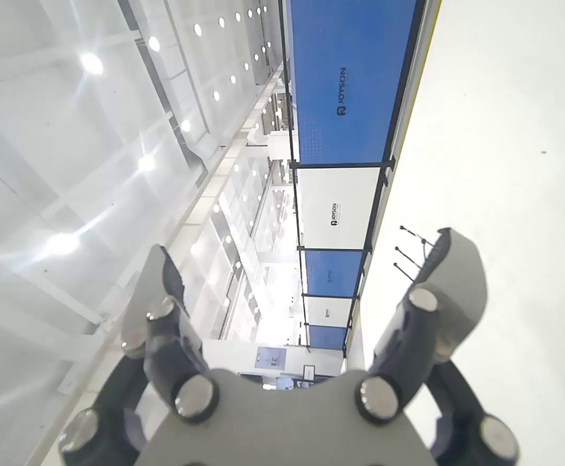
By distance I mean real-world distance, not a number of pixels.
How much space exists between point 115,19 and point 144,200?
86.76 inches

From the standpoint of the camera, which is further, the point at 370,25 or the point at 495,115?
the point at 370,25

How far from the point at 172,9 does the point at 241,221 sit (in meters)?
3.97

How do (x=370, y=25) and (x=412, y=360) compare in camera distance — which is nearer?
(x=412, y=360)

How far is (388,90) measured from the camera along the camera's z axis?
2025 mm

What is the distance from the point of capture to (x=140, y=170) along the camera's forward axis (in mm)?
3650

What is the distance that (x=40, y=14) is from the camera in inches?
89.61

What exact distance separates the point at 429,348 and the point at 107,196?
3994 millimetres

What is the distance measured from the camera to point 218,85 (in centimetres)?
492.1

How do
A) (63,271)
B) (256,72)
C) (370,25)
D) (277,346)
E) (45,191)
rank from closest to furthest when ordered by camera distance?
(370,25) → (45,191) → (63,271) → (277,346) → (256,72)

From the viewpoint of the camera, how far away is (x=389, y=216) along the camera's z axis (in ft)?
1.68

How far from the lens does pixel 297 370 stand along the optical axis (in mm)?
5105

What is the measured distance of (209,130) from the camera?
4991 mm

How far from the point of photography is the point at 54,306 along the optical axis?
2957 millimetres

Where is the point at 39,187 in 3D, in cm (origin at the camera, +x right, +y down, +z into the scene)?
(-247.0, -46.4, 257.9)

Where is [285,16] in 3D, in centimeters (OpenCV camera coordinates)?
(3.6, -164.5, 181.8)

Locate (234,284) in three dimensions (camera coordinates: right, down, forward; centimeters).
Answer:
(-115.3, 131.3, 619.9)

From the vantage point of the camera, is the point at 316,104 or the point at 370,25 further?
the point at 316,104

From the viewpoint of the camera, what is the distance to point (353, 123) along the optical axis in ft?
7.38

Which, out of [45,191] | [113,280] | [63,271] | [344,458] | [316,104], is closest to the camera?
[344,458]

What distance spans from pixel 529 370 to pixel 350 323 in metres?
5.01

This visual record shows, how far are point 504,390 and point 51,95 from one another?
3705mm

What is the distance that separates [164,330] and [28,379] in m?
4.33
